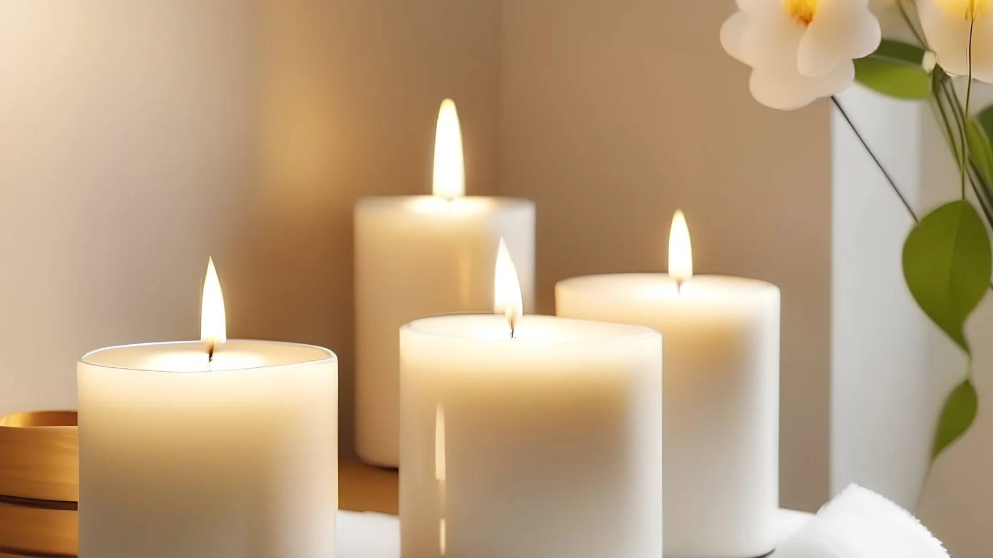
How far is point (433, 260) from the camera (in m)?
1.527
